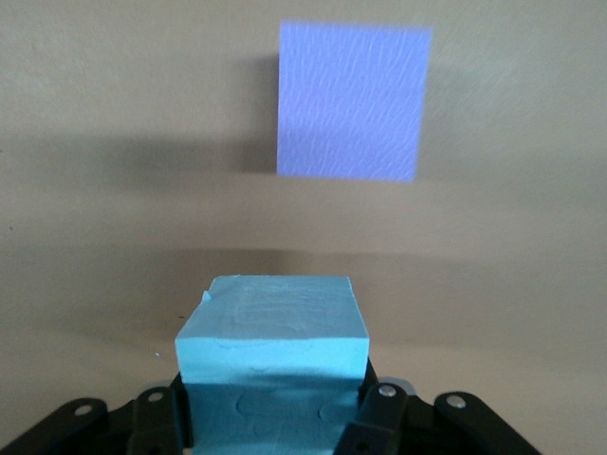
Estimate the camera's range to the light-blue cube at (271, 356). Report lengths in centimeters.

12.0 centimeters.

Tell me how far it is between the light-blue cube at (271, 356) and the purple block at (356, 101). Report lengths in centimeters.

Looks like 9.8 centimeters.

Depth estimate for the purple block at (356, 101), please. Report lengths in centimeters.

14.1 centimeters, roughly.

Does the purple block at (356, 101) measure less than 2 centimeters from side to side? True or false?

false

